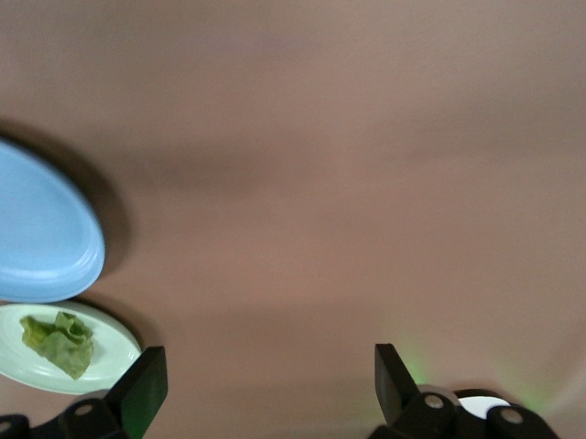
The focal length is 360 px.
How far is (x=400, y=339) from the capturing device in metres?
0.482

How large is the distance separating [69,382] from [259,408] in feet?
0.963

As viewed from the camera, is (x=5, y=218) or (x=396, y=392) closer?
(x=396, y=392)

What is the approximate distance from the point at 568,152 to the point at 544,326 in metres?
0.270

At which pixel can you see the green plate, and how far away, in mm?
(18, 373), 468 mm

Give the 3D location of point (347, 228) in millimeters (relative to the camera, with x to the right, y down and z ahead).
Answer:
(54, 7, 363)

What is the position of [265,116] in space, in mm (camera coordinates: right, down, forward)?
(-24, -86, 292)

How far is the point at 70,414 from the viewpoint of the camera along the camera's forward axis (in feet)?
0.329

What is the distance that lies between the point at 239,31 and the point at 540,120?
0.257 meters

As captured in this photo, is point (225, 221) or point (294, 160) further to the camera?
point (225, 221)

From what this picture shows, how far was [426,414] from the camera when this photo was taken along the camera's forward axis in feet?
0.322

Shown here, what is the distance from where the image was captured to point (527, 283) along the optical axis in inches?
16.48

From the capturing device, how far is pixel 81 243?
359 millimetres

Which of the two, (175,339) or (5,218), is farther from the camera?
(175,339)

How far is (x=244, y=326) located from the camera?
18.02 inches

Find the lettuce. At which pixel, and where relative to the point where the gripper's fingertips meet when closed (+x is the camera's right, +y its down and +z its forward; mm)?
(59, 340), offset (-280, 89, 270)

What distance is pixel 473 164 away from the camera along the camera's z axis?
32.1cm

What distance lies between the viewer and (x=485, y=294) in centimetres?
43.0
